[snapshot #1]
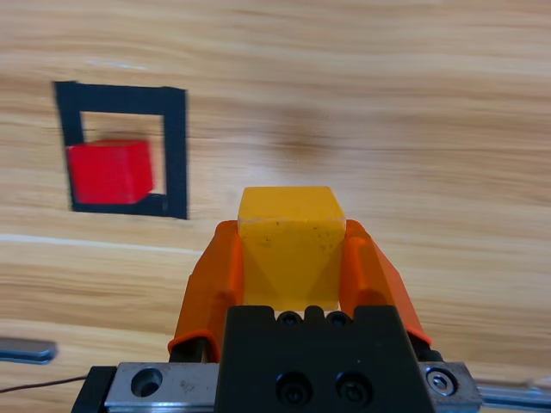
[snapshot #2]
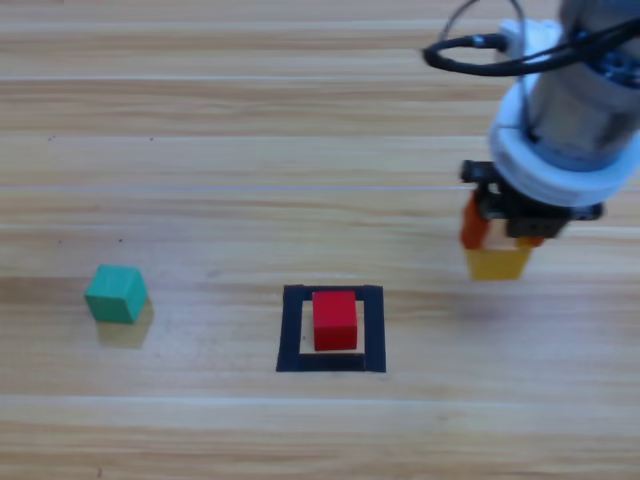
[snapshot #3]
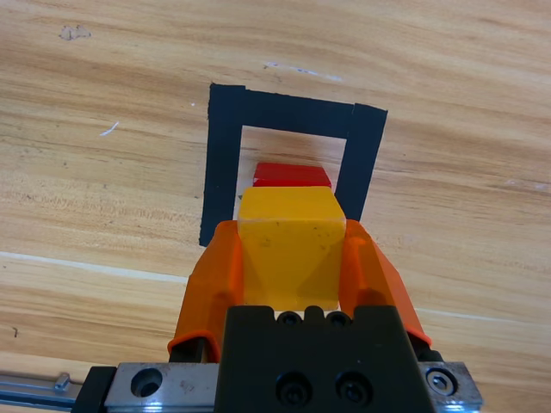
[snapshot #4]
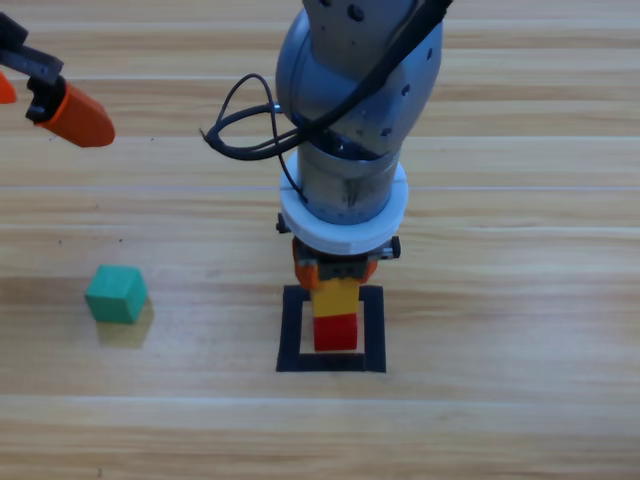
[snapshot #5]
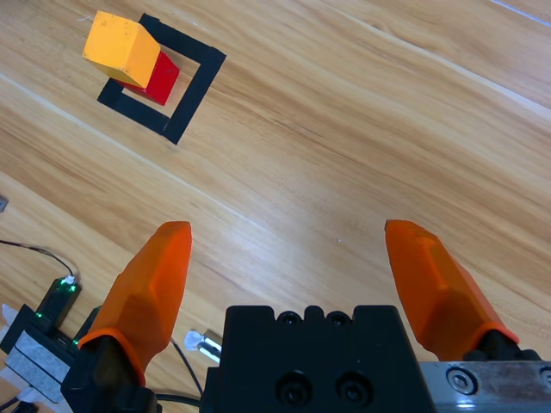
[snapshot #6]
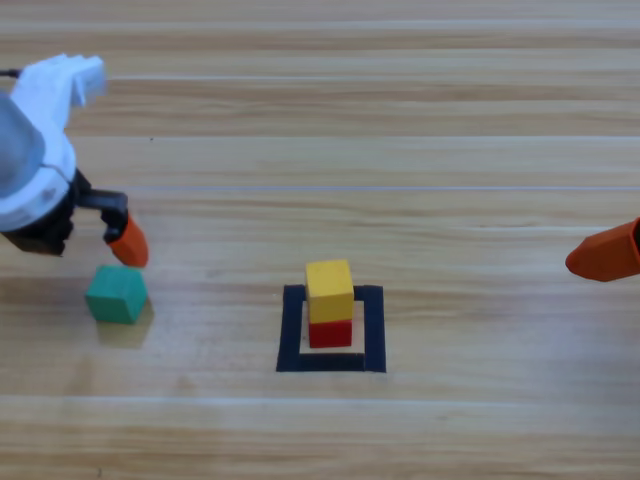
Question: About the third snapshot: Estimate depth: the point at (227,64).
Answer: It's 7.4 in away.

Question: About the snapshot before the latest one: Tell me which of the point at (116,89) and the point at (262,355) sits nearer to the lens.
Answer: That's the point at (262,355).

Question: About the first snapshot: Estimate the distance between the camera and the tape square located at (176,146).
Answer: Maybe 10.3 in.

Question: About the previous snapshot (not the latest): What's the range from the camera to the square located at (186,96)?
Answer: It's about 13.3 in away.

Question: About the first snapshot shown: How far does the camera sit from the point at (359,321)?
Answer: 3.1 in.

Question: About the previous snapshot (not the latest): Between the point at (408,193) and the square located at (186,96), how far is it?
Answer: About 9.3 in, straight-line.

